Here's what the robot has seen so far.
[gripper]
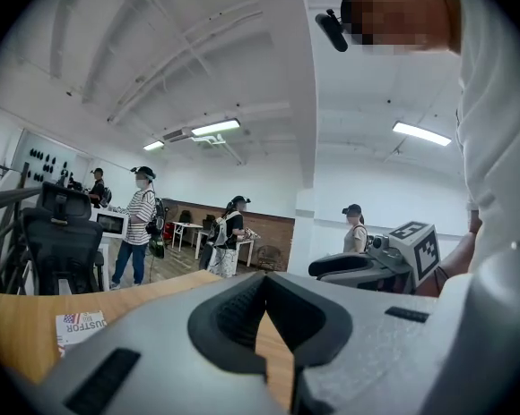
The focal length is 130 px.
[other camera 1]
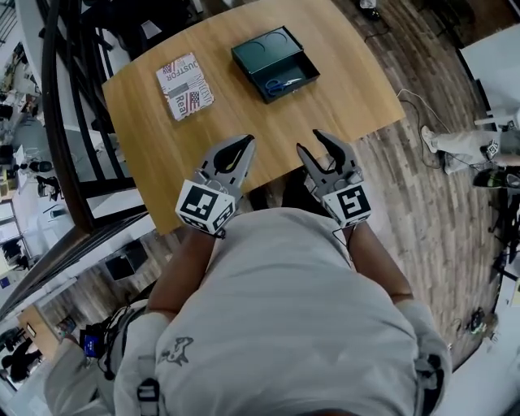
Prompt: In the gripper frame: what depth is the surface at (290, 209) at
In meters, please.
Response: 3.25

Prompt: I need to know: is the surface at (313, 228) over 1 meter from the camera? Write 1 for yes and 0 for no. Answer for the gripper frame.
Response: 1

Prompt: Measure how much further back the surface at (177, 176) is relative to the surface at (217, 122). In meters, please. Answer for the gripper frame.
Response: 2.27

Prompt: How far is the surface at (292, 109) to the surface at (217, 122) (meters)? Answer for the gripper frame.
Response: 1.87

